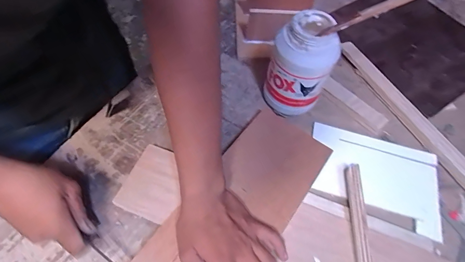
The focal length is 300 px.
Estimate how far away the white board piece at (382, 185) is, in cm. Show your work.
Edge pixels: (312, 184), (441, 219)
Actual span ≈ 20.9 cm
Span in the image = √((441 − 312)² + (219 − 184)²) = 134 px
Depth = focal length × actual span / span in the image = 300 × 20.9 / 134 = 46.8 cm
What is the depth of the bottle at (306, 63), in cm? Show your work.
Edge pixels: (327, 13), (275, 112)
Actual span ≈ 17.9 cm
Span in the image = √((327 − 275)² + (112 − 13)²) = 112 px
Depth = focal length × actual span / span in the image = 300 × 17.9 / 112 = 47.9 cm
